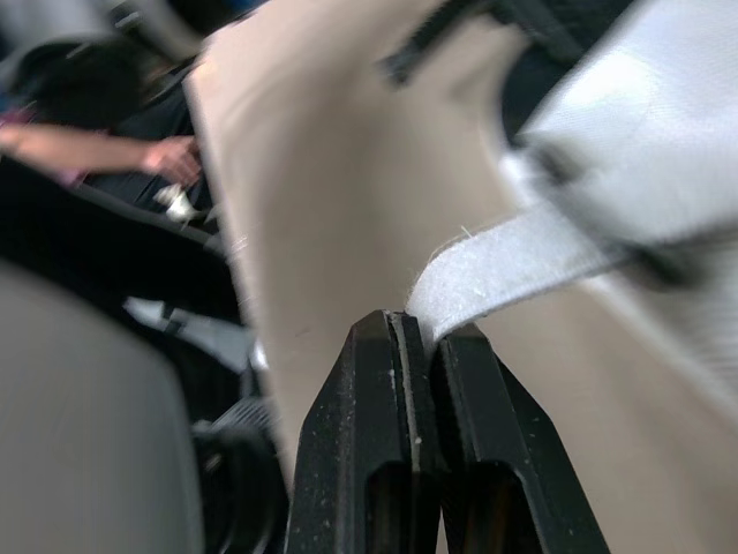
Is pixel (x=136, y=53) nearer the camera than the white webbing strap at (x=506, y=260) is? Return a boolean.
false
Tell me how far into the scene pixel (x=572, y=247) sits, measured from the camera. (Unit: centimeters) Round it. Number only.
7
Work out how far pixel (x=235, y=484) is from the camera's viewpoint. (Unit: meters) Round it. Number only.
0.26
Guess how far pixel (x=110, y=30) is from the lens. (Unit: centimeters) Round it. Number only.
20
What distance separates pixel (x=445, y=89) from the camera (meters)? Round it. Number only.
0.18
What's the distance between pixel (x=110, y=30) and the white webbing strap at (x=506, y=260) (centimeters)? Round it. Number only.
22
